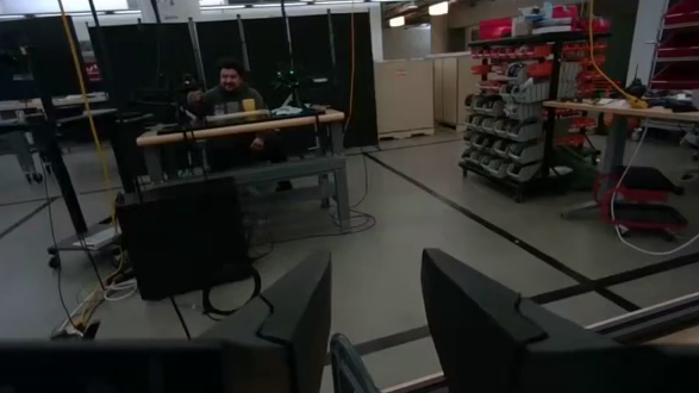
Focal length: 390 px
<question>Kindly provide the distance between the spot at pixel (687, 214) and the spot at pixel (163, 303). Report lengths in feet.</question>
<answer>11.6 feet</answer>
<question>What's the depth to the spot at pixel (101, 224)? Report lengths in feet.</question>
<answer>9.6 feet</answer>
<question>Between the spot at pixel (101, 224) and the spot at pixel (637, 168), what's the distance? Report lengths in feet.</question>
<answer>12.9 feet</answer>
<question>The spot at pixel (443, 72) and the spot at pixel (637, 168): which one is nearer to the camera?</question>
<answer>the spot at pixel (637, 168)</answer>
